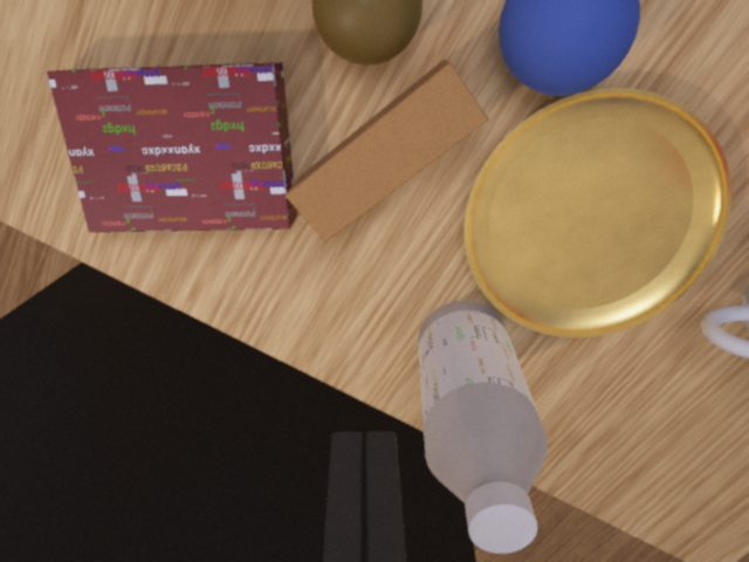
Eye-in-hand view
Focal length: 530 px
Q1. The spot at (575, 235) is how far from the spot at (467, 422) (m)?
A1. around 0.153 m

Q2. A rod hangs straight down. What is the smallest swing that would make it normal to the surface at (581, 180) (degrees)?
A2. around 0 deg

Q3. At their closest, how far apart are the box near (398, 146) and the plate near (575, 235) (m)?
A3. around 0.021 m

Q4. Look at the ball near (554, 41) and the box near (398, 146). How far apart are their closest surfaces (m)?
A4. around 0.023 m

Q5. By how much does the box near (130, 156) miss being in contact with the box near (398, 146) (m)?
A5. around 0.003 m

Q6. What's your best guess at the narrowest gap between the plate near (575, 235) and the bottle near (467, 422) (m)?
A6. around 0.006 m

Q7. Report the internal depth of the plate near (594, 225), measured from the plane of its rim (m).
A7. around 0.010 m

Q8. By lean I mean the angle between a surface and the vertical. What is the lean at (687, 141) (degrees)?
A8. around 67 deg

